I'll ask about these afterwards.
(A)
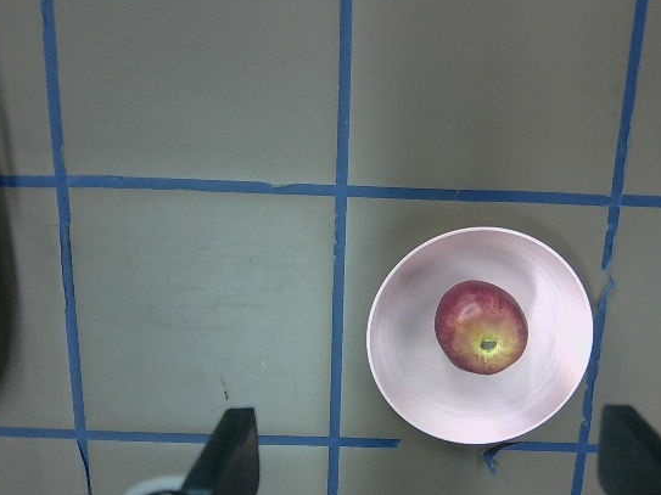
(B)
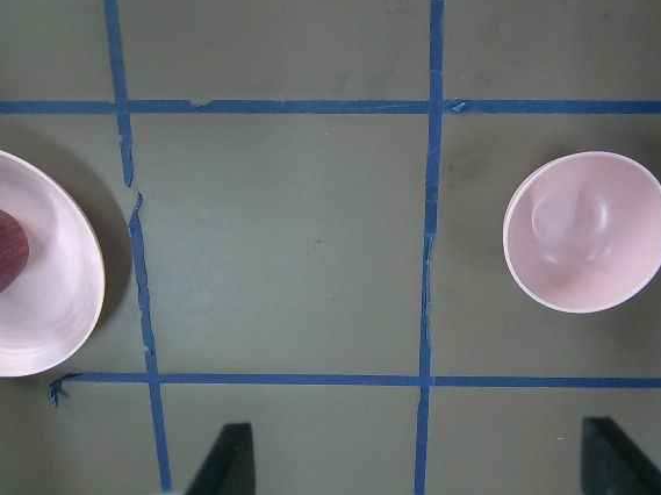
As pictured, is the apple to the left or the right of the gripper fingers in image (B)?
left
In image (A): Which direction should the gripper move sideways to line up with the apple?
right
